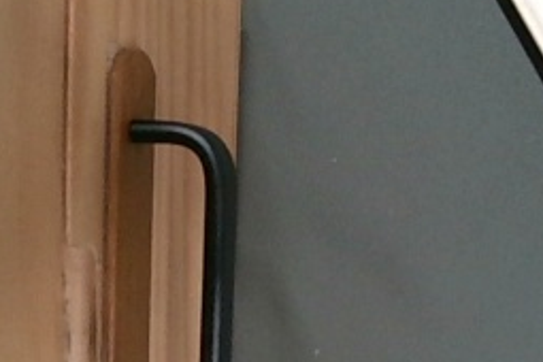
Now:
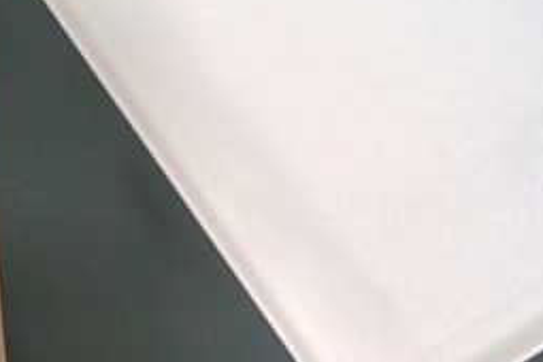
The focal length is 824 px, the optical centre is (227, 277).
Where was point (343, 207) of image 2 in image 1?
out of view
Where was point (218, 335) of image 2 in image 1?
out of view
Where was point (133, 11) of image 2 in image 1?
out of view
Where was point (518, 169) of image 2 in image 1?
out of view
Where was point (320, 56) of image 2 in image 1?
out of view
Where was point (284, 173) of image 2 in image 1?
out of view
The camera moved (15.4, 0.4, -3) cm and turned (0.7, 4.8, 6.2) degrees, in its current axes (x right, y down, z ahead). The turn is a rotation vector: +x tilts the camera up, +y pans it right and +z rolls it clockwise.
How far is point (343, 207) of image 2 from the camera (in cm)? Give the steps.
In image 1: out of view, so can't triangulate
Depth: about 36.6 cm
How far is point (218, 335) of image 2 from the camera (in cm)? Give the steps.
In image 1: out of view, so can't triangulate
Depth: about 38.7 cm
